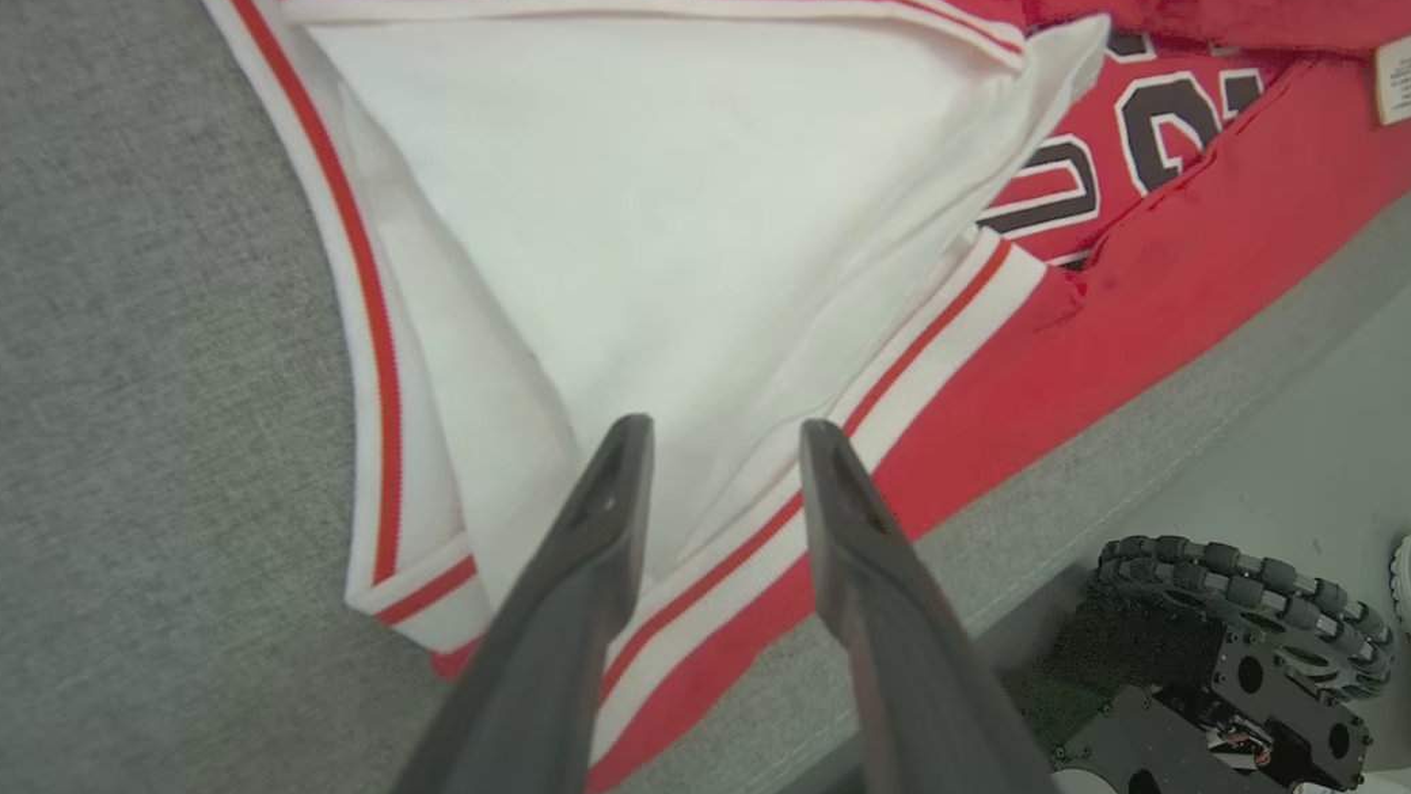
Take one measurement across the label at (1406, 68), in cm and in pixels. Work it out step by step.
Actual span ≈ 2.9 cm
Edges: (1406, 38), (1406, 118)
Span in the image = 118 - 38 = 80 px
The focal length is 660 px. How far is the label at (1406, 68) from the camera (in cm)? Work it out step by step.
Distance = focal length · actual span / span in the image = 660 · 2.9 / 80 = 23.9 cm
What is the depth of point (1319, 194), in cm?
22.1
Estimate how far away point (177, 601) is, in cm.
11.4
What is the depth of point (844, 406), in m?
0.152
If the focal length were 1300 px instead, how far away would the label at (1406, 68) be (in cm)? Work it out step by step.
Distance = focal length · actual span / span in the image = 1300 · 2.9 / 80 = 47.1 cm
